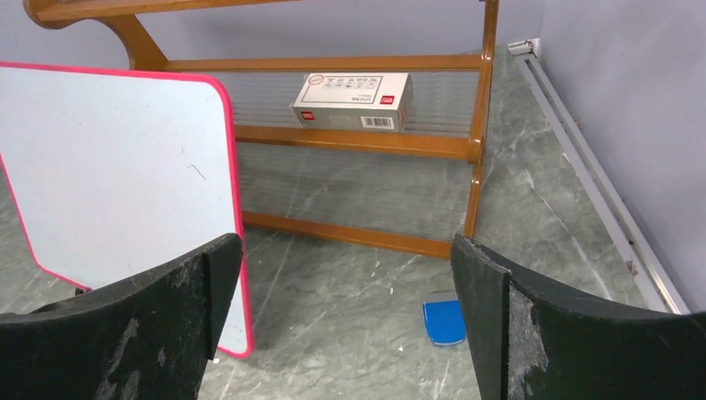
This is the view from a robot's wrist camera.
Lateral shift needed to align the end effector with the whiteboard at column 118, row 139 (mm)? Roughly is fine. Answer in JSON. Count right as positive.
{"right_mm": -240}
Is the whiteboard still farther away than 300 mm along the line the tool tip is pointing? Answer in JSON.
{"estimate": false}
